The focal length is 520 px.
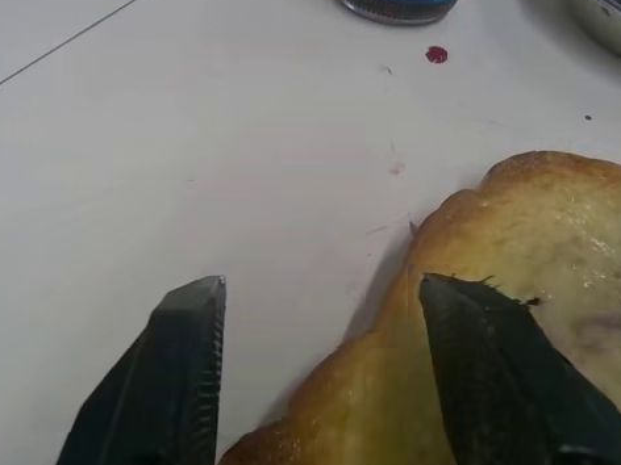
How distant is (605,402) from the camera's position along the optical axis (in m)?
0.069

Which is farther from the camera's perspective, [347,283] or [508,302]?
[347,283]

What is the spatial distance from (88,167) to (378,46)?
0.427 feet

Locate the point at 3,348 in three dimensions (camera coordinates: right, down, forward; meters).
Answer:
(-0.069, 0.026, 0.111)

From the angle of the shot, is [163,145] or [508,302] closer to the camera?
[508,302]

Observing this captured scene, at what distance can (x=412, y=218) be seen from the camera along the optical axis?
157mm

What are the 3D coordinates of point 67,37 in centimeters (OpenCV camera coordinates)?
(-9.2, -7.4, 19.3)

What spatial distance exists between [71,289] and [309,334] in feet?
0.195

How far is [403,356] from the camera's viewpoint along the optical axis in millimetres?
105

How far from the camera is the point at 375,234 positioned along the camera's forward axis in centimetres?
15.1

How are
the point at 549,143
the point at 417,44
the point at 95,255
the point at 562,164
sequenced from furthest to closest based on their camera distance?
1. the point at 417,44
2. the point at 549,143
3. the point at 562,164
4. the point at 95,255

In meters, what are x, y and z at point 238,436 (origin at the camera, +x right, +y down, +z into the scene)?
(-0.015, 0.043, 0.106)

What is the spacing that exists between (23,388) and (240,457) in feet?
0.168

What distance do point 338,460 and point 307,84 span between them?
0.465 ft

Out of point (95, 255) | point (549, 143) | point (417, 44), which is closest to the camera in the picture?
point (95, 255)

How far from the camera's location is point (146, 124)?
0.167 meters

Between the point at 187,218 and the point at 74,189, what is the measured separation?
0.112 feet

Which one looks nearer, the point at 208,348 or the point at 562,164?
the point at 208,348

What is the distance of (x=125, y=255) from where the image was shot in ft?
0.435

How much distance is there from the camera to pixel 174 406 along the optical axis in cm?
6.4

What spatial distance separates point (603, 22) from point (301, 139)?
15.3 cm

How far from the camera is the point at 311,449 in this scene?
91 mm

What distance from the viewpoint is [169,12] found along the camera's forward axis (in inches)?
8.45
